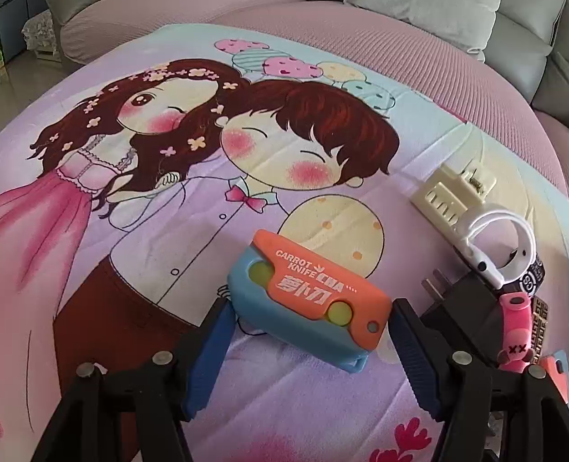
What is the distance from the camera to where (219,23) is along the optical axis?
0.397m

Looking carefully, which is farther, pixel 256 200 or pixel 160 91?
pixel 160 91

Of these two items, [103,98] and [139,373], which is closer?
[139,373]

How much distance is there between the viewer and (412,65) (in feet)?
1.153

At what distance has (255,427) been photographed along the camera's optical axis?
0.102 metres

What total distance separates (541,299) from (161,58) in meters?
0.437

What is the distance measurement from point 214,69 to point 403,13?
59.5 cm

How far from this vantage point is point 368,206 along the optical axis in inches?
6.84

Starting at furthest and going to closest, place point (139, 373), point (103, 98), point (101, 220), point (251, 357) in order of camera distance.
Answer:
point (103, 98) > point (101, 220) > point (251, 357) > point (139, 373)

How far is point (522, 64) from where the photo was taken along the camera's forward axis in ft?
1.633

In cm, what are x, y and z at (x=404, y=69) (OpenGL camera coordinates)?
(17.3, 24.2, -33.7)

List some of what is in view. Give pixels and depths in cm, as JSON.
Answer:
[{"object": "cartoon blanket", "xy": [137, 236], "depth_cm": 14.5}, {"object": "cream clip", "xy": [447, 191], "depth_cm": 15.6}]

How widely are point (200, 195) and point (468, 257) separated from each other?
0.163 m

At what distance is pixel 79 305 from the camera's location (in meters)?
0.118

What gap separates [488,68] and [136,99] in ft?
2.464

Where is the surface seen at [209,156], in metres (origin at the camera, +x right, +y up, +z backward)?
(-0.052, 0.050, -0.181)

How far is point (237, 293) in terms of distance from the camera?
105 millimetres

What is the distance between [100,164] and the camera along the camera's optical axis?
167 mm
